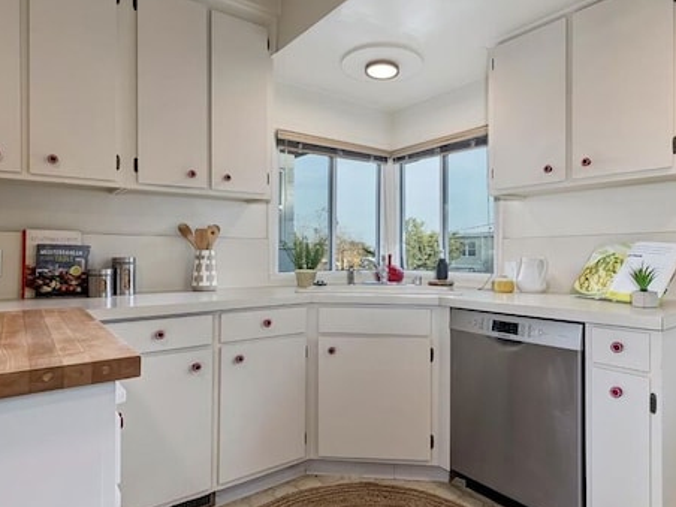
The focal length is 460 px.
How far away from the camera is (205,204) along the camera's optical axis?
260 cm

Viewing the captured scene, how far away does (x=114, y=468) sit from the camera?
91cm

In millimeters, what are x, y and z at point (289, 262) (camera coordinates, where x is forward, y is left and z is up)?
(2969, 302, -58)

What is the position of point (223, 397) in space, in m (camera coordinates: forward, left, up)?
(2.04, 0.49, -0.63)

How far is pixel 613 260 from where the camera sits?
1995mm

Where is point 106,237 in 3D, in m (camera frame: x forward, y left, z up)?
(2.31, 1.10, 0.08)

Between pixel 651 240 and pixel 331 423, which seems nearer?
pixel 651 240

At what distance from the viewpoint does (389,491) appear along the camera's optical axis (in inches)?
84.9

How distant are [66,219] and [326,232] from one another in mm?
1530

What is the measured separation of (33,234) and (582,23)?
8.45ft

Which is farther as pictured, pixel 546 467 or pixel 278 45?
pixel 278 45

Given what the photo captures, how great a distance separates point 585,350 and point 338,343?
114 centimetres

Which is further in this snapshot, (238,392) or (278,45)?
(278,45)

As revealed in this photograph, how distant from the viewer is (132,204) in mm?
2378

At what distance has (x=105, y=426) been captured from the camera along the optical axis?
90 cm

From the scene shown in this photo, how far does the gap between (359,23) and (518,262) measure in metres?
1.51

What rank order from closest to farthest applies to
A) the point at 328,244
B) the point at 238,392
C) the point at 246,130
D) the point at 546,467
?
the point at 546,467
the point at 238,392
the point at 246,130
the point at 328,244

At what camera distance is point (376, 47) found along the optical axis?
235 centimetres

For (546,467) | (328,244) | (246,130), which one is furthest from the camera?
(328,244)

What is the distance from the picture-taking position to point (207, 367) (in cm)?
199

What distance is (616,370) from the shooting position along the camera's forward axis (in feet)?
4.98

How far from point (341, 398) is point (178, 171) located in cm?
136

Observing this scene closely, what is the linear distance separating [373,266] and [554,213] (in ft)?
4.41
